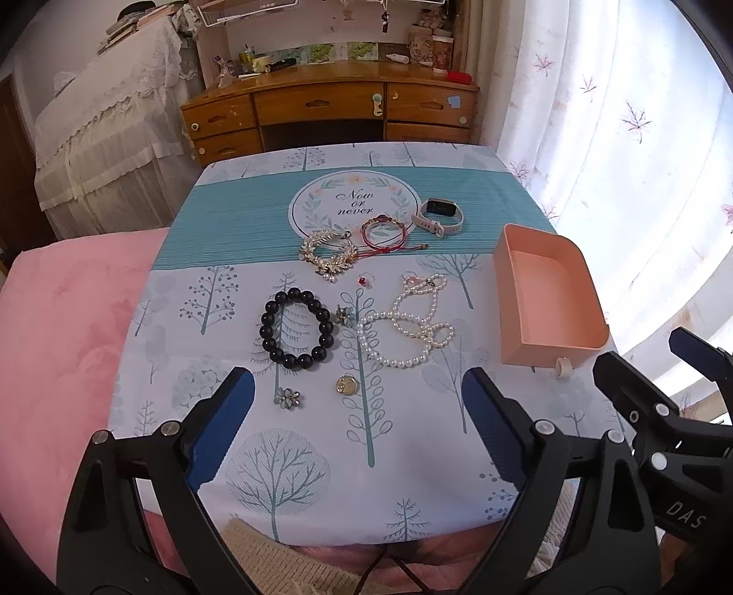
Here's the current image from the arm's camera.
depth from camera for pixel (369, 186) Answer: 452 mm
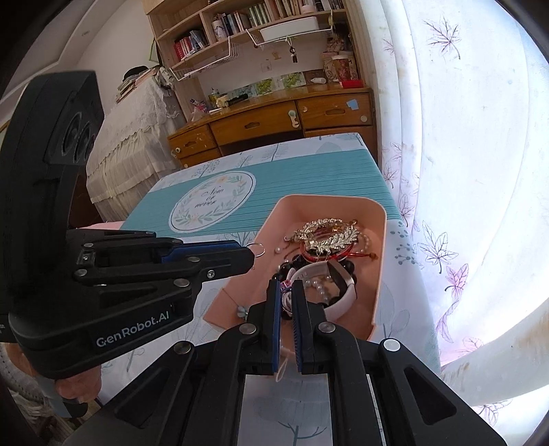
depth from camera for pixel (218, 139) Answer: 1055 mm
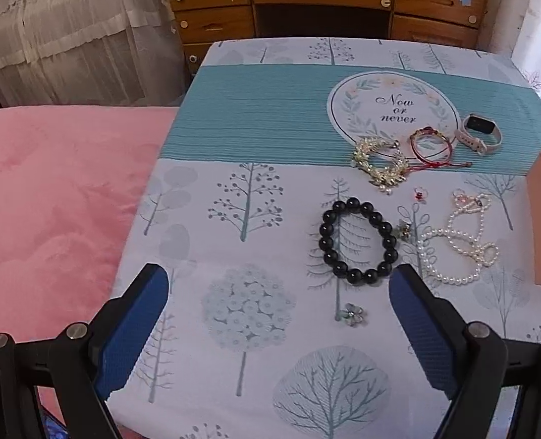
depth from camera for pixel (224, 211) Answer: 349 mm
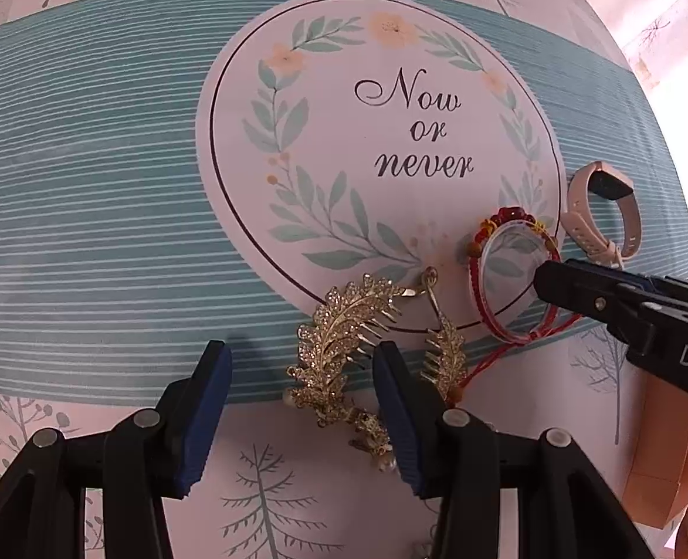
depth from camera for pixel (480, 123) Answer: 172 mm
